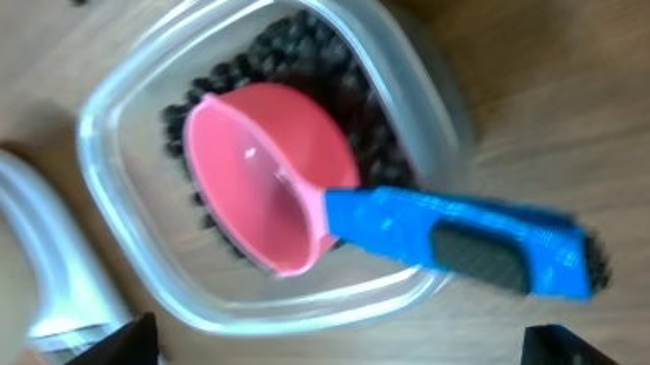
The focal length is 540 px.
Prompt: Which way — left or right — should the gripper slide to avoid the plastic tub at (232, 301)?
Options: right | left
Response: right

Prompt: From the pink scoop at (266, 130), in which camera directions and by how much does the plastic tub at (232, 301) lie? Left/right, up/down, forward/back please.
Options: 0.022 metres right; 0.072 metres up; 0.050 metres forward | 0.022 metres left; 0.072 metres down; 0.050 metres forward | 0.022 metres left; 0.072 metres up; 0.050 metres forward | 0.022 metres right; 0.072 metres down; 0.050 metres forward
Response: 0.022 metres left; 0.072 metres down; 0.050 metres forward

